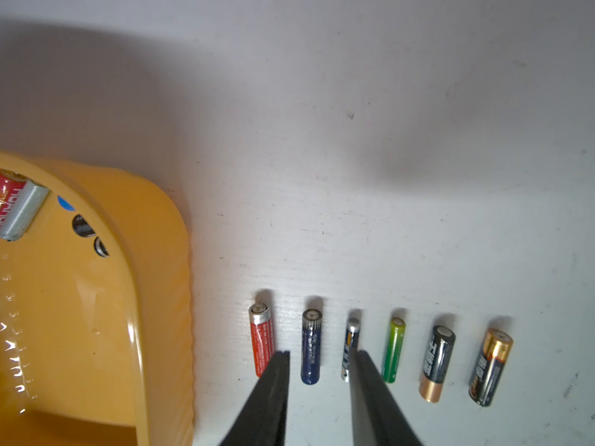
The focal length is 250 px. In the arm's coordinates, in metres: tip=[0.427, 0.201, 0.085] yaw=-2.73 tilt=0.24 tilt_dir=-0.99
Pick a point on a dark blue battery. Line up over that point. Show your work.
Dark blue battery: at (312, 314)
Spot straight below the gripper: (321, 277)
Offset right in the picture ≈ -0.006 m
Offset up in the picture ≈ -0.021 m
Picture right, in the arm's axes = (cos(yaw), sin(yaw)) = (cos(-2.73), sin(-2.73)) = (-0.916, -0.400)
Picture up, in the arm's axes = (-sin(yaw), cos(yaw)) = (0.400, -0.916)
Move = offset right × picture right + offset up × picture up = -0.006 × (-0.916, -0.400) + (-0.021) × (0.400, -0.916) = (-0.003, 0.022) m
New position = tip + move = (0.427, 0.201) + (-0.003, 0.022) = (0.424, 0.223) m
Distance to move = √((-0.003)² + 0.022²) = 0.022 m
Lined up before the move (within 0.02 m)? 0.022 ≥ 0.02, so no
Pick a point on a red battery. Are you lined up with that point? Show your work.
Red battery: at (260, 314)
Spot straight below the gripper: (321, 277)
Offset right in the picture ≈ -0.039 m
Offset up in the picture ≈ -0.019 m
Picture right, in the arm's axes = (cos(yaw), sin(yaw)) = (cos(-2.73), sin(-2.73)) = (-0.916, -0.400)
Picture up, in the arm's axes = (-sin(yaw), cos(yaw)) = (0.400, -0.916)
Move = offset right × picture right + offset up × picture up = -0.039 × (-0.916, -0.400) + (-0.019) × (0.400, -0.916) = (0.028, 0.033) m
New position = tip + move = (0.427, 0.201) + (0.028, 0.033) = (0.455, 0.234) m
Distance to move = √(0.028² + 0.033²) = 0.043 m
Lined up (within 0.02 m)? 0.043 ≥ 0.02, so no
